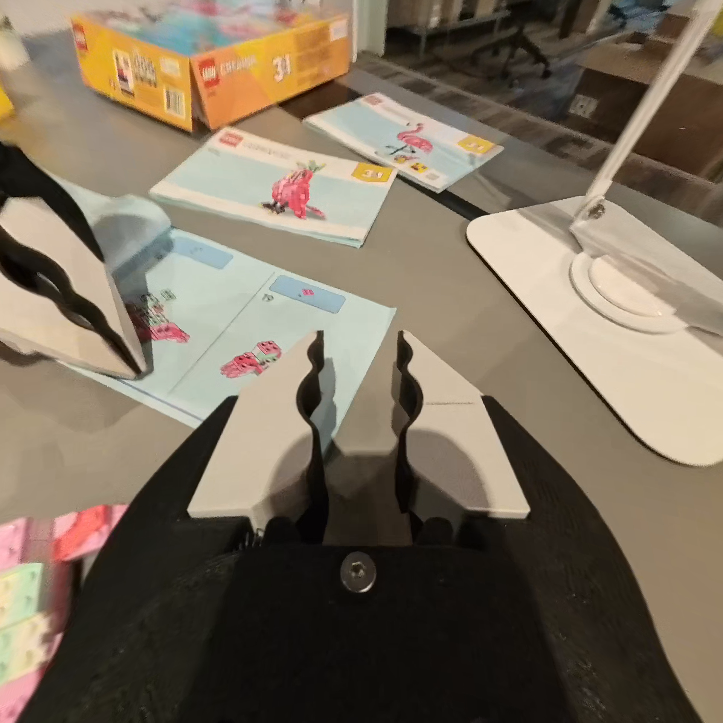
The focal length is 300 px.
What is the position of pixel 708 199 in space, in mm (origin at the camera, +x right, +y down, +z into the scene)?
(1878, -878, 1640)

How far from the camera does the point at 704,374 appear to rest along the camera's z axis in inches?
7.54

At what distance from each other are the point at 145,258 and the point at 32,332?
4.23 inches

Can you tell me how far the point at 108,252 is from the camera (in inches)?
8.39

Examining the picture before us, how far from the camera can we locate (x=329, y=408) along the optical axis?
17.3cm

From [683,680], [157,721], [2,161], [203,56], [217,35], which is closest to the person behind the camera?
[157,721]

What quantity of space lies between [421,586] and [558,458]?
0.497ft

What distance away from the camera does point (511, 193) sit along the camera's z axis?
300 mm

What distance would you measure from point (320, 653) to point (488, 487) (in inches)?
1.74

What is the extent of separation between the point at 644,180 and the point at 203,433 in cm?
253.7

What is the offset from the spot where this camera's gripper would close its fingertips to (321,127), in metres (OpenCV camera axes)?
(-0.045, -0.252, 0.191)

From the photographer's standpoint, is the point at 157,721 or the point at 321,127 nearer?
the point at 157,721

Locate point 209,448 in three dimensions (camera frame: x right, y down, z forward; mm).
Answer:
(-39, 22, 77)

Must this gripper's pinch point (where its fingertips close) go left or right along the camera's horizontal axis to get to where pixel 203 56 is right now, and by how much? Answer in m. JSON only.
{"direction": "left", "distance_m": 0.152}

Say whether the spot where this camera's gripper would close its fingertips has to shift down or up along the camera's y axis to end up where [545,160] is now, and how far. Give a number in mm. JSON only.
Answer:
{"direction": "up", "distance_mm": 211}

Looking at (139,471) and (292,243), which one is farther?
(292,243)

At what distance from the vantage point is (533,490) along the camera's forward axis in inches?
2.63

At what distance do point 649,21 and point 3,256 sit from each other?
6.591 metres

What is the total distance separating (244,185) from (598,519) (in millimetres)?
335

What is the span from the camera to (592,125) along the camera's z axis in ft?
6.879

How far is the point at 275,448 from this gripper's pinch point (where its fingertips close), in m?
0.087

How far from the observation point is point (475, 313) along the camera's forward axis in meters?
0.216

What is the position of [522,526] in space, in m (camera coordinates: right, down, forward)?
(0.032, 0.033, 0.060)

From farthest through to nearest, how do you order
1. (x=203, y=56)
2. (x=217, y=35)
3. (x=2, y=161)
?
(x=217, y=35) > (x=203, y=56) > (x=2, y=161)

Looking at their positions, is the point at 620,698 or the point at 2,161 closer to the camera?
the point at 620,698

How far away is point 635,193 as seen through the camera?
30.9 centimetres

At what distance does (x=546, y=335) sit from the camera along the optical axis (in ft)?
0.683
